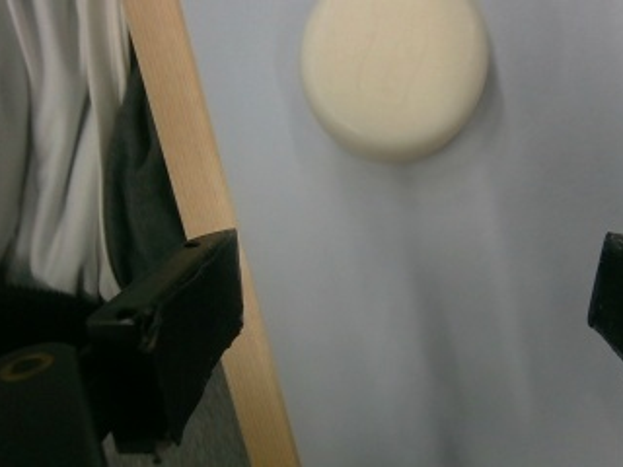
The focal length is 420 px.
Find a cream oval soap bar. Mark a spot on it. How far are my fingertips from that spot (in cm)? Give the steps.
Where the fingertips would meet: pixel (406, 257), depth ≈ 11.2 cm
Cream oval soap bar: pixel (396, 53), depth ≈ 13.6 cm
Ahead = object depth − fingertip depth = 13.6 − 11.2 = 2.4 cm
Right of the fingertips ≈ -0.1 cm
Down from the fingertips ≈ -6.4 cm
Total distance = √(ahead² + right² + down²) = √(2.4² + (-0.1)² + (-6.4)²) = 6.8 cm
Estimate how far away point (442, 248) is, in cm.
17.9
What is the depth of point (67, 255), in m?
0.237
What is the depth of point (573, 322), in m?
0.179
